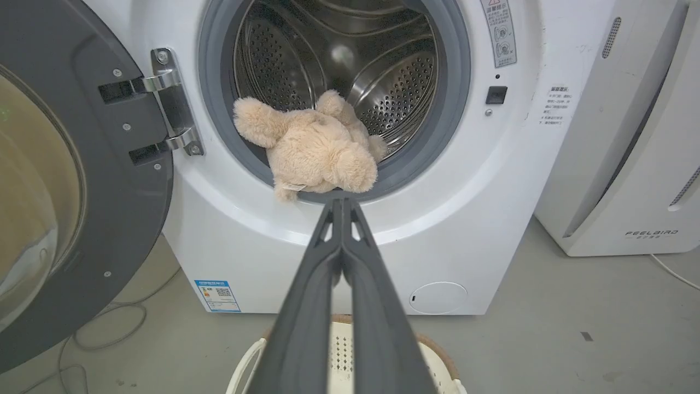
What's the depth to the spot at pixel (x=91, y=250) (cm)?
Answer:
About 31.2 centimeters from the camera.
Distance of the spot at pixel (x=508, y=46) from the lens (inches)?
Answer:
Close to 11.9 inches.
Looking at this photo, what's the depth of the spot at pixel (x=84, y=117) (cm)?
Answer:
Its depth is about 26.5 centimeters.
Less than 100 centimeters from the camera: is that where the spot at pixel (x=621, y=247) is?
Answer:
Yes
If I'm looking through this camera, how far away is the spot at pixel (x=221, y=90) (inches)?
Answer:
About 13.5 inches.
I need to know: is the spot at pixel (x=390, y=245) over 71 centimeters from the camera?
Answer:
No
